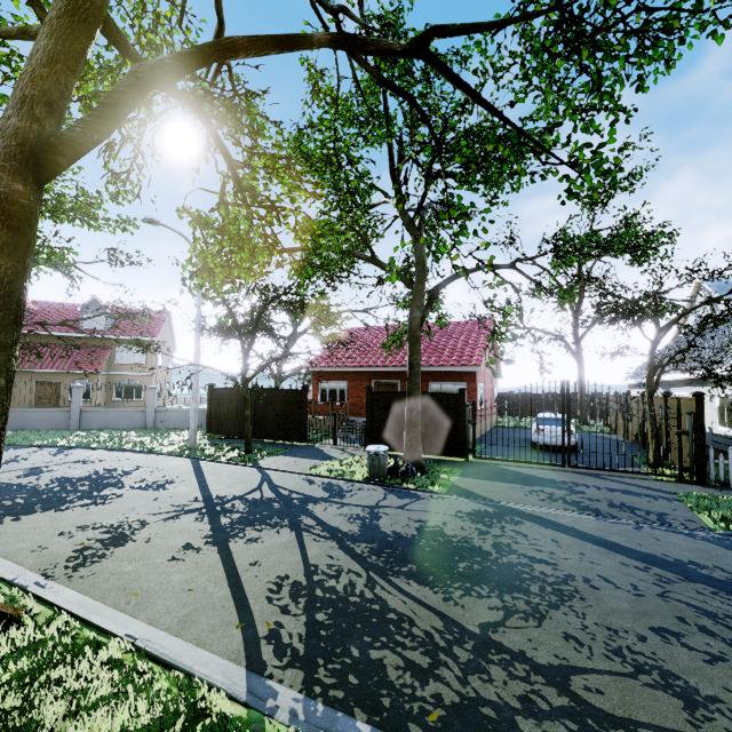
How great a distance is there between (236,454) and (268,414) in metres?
3.74

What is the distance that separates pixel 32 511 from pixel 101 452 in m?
7.63

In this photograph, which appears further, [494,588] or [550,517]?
[550,517]

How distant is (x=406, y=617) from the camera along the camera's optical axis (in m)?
4.32

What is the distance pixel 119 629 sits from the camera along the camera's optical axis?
3.95m

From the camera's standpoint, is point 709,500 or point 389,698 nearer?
point 389,698

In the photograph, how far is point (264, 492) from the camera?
9305 mm

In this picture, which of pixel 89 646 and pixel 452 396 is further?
pixel 452 396

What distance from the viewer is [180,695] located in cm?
303

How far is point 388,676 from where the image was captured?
3430 mm

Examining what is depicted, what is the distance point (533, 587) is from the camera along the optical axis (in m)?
5.02

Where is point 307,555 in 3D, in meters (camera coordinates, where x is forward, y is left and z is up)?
(5.86, 0.94, -3.03)

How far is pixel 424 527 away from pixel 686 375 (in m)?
14.9

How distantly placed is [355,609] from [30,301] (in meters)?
39.3

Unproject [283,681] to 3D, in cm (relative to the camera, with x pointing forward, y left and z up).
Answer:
(338, 76, -291)

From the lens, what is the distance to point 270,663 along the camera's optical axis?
11.7ft

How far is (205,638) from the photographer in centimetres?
391

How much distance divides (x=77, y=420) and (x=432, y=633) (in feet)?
77.0

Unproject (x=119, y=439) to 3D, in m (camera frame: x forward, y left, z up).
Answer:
(17.02, 11.46, -3.43)

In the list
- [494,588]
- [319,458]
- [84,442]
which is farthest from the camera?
[84,442]

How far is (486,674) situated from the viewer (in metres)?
3.47

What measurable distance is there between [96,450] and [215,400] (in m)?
5.36

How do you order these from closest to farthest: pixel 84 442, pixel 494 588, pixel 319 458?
pixel 494 588 → pixel 319 458 → pixel 84 442
